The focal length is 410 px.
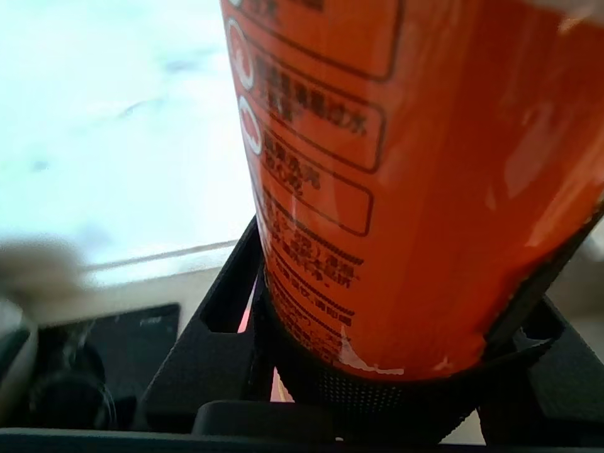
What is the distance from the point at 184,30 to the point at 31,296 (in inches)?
21.30

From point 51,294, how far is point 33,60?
0.438 m

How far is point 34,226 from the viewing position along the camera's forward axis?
1.925 feet

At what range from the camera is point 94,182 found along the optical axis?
0.538 meters

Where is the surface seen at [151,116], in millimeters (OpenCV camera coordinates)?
(-166, -123, 474)

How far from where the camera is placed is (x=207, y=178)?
1.805 feet

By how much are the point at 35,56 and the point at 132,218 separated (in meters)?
0.237

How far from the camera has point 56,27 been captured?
39.5 centimetres

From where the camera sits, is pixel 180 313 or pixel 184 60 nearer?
pixel 184 60

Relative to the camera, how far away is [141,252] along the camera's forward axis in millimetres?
651

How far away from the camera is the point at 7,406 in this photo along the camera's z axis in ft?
1.905

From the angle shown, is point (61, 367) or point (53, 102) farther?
point (61, 367)

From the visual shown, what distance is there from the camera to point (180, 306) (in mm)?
643

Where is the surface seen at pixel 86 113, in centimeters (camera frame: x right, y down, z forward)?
(-23.2, -12.2, 46.3)

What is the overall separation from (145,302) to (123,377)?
0.417 feet

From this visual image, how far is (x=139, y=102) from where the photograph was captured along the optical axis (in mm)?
459

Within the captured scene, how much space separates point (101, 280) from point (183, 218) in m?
0.201

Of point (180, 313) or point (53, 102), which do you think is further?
point (180, 313)

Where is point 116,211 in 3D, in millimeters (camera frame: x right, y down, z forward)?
(-253, -21, 581)

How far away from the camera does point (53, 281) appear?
683 millimetres

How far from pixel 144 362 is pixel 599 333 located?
759 millimetres
